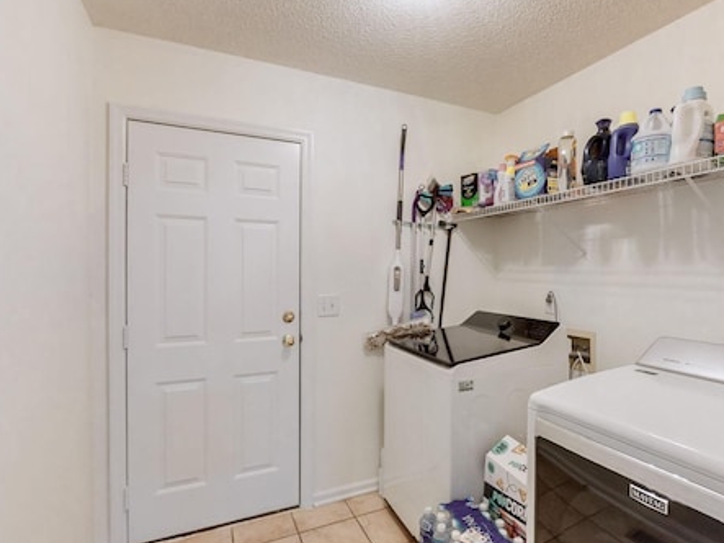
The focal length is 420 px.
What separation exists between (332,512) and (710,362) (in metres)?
1.84

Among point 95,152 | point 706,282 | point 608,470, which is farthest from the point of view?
point 95,152

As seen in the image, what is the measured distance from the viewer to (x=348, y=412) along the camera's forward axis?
2311mm

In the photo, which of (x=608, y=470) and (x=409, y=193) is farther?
(x=409, y=193)

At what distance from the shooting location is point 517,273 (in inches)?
95.5

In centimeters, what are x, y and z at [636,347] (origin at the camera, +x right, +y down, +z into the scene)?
(119, 33, 170)

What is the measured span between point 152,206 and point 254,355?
2.76 ft

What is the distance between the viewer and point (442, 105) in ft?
8.31

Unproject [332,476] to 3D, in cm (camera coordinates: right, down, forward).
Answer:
(-15, 111, 228)

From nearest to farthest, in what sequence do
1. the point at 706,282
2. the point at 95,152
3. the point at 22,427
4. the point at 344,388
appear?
the point at 22,427
the point at 706,282
the point at 95,152
the point at 344,388

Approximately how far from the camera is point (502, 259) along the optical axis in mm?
2561

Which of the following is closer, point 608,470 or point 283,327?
point 608,470

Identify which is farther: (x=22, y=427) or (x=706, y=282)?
(x=706, y=282)

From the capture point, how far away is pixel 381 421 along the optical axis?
238 centimetres

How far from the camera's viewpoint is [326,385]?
2.27 m

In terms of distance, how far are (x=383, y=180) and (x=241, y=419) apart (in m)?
1.47

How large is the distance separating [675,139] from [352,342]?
67.1 inches

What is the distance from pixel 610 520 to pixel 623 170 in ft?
3.86

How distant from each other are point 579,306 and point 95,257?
2.23 meters

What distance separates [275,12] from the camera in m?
1.72

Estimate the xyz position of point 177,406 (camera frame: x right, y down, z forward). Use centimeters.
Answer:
(-85, 63, 203)

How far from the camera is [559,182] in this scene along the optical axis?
181 centimetres

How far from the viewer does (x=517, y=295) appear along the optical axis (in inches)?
95.1
